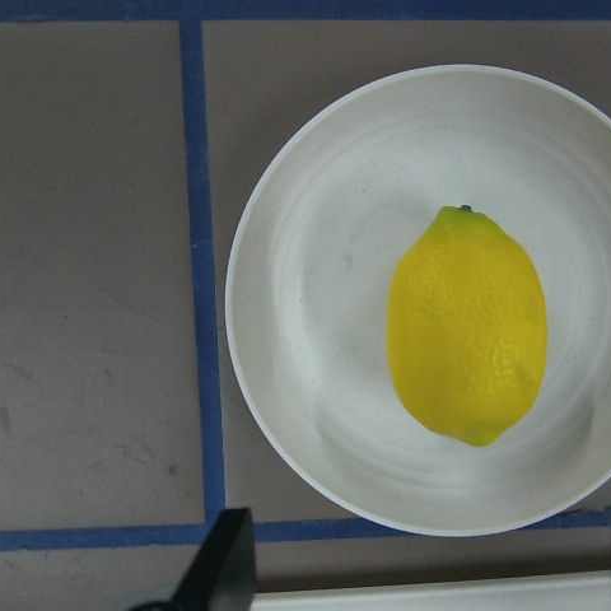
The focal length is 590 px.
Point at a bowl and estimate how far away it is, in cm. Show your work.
Pixel: (498, 140)
Edges: (458, 65), (458, 535)
Size in pixels = 535 − 65 = 470 px
Real size ≈ 19.7 cm
Depth = focal length × real size ÷ size in pixels = 590 × 19.7 ÷ 470 = 24.7 cm
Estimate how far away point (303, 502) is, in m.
0.28
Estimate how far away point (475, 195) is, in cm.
26.6
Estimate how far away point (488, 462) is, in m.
0.27
